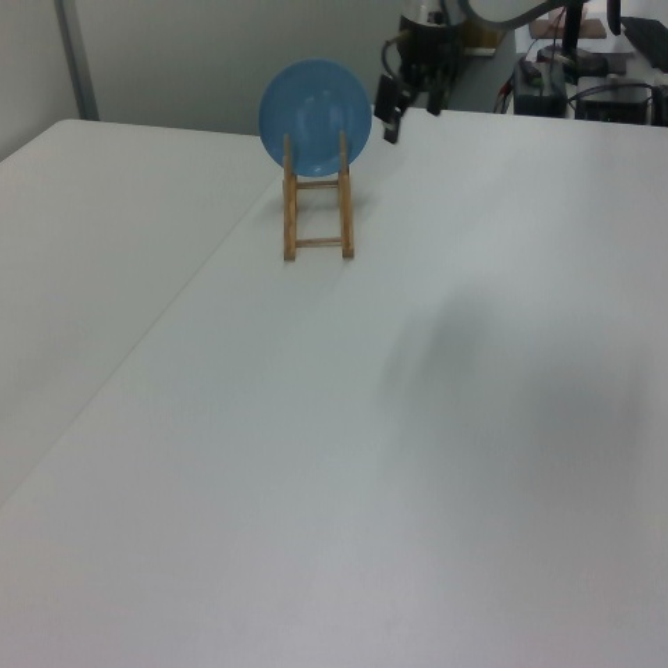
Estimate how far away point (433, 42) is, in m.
1.033
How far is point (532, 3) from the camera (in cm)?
86.6
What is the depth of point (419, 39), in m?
1.035
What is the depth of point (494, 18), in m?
0.886
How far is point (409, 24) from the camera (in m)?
1.042
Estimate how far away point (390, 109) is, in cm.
108.1
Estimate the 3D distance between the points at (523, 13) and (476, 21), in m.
0.054
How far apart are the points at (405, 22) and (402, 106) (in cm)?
10.4
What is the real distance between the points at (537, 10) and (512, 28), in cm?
3.5
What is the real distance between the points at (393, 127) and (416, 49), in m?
0.110
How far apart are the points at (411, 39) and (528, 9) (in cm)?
19.7
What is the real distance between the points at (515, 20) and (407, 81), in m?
0.210
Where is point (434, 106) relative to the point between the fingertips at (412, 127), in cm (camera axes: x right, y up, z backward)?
3.2, 3.1, -0.9
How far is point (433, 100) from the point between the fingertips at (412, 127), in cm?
4.9
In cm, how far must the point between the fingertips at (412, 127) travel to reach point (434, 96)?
5.2
